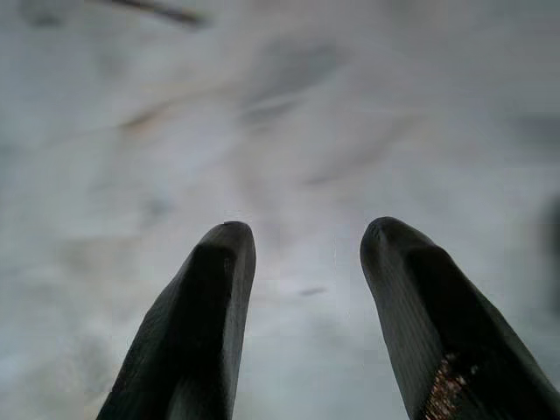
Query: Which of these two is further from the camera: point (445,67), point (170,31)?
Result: point (170,31)
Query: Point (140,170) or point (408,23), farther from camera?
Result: point (140,170)
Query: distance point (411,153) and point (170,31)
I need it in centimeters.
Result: 67.6 cm
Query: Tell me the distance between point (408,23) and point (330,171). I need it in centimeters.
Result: 35.3 cm
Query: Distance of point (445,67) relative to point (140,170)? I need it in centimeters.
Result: 80.2 cm
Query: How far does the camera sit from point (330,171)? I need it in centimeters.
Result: 75.3 cm
